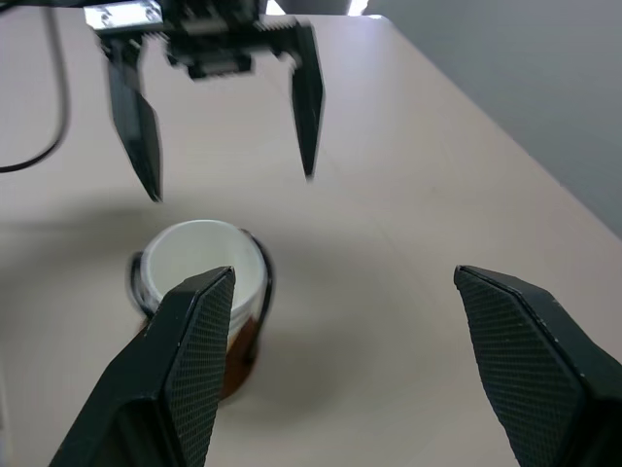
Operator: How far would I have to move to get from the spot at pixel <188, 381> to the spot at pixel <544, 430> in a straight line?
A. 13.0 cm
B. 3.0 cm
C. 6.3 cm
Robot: C.
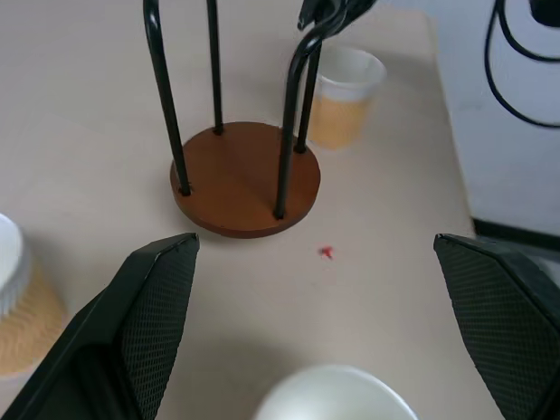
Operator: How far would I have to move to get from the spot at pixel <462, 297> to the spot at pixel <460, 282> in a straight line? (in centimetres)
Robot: 0.4 cm
